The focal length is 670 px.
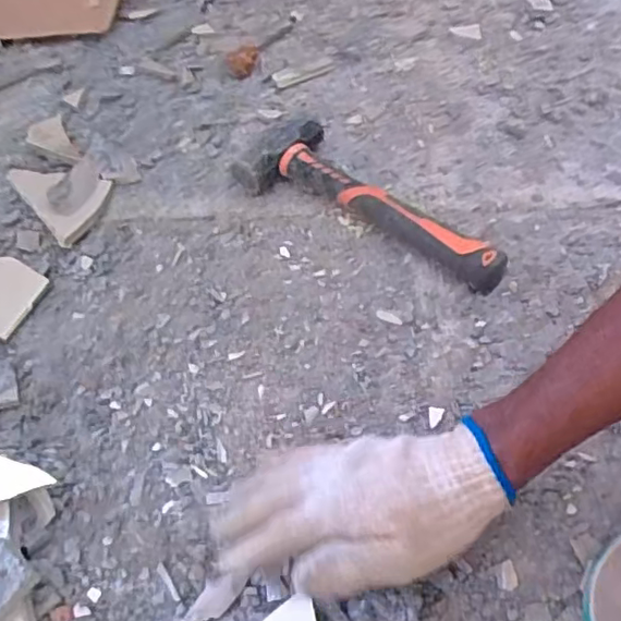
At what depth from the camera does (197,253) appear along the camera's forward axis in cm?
61.9

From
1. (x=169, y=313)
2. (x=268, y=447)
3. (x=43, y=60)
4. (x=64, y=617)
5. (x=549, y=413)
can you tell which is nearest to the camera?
(x=549, y=413)

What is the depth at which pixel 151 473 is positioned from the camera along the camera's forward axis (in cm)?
50.4

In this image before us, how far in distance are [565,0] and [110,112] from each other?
0.565 metres

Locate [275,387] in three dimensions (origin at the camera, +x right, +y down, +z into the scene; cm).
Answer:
(-2.8, 6.2, 53.7)

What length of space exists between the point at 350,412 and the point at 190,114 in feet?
1.272

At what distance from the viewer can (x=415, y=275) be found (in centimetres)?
59.4

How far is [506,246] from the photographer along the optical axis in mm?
603

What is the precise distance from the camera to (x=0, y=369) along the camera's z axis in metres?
0.547

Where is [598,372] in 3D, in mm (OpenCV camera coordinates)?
(174, 37, 396)

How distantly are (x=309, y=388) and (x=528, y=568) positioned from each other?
207 mm

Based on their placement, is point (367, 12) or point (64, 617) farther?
point (367, 12)

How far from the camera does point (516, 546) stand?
1.481 ft

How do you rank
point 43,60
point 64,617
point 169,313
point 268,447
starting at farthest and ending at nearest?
point 43,60 → point 169,313 → point 268,447 → point 64,617

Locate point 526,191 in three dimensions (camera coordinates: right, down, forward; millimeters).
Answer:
(212, -116, 646)

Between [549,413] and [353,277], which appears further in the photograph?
[353,277]

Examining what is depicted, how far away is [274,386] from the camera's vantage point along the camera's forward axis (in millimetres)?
537

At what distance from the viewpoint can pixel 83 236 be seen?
63.0 cm

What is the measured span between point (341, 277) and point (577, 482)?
0.846 ft

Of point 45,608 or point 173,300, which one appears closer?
point 45,608

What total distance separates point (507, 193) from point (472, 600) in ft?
1.253

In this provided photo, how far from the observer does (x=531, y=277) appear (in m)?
0.583

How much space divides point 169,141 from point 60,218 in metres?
0.144
